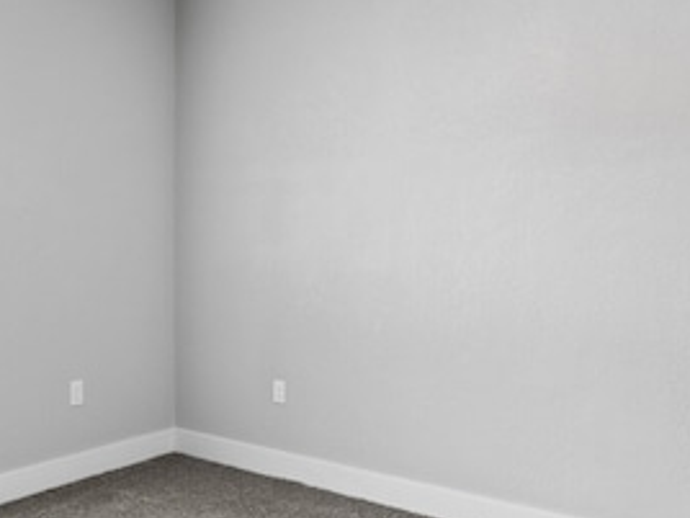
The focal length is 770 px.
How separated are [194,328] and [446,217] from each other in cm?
155

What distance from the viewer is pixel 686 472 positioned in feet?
9.99

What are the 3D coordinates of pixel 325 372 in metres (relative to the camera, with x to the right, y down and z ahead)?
(-0.12, 0.55, 3.82)

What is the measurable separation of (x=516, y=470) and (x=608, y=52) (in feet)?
5.47

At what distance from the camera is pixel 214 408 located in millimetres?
4158

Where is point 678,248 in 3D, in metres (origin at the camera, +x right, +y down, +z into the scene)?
(1.14, -0.04, 3.05)

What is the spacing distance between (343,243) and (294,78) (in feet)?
2.83

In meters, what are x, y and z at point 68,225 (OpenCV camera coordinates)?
(-1.36, -0.16, 3.60)

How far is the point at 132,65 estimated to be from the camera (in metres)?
3.95

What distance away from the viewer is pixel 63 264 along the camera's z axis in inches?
141

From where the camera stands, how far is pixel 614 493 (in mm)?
3172

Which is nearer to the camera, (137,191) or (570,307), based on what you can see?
(570,307)

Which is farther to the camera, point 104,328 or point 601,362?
point 104,328

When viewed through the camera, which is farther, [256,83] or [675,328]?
[256,83]

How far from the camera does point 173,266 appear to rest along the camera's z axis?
4.27 meters

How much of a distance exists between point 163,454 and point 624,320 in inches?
94.7

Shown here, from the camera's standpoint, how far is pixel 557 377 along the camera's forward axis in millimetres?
3278

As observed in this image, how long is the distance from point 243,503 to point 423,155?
5.75 feet

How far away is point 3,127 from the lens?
3251mm

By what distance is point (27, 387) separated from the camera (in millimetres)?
3394

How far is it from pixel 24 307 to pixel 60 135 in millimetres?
849
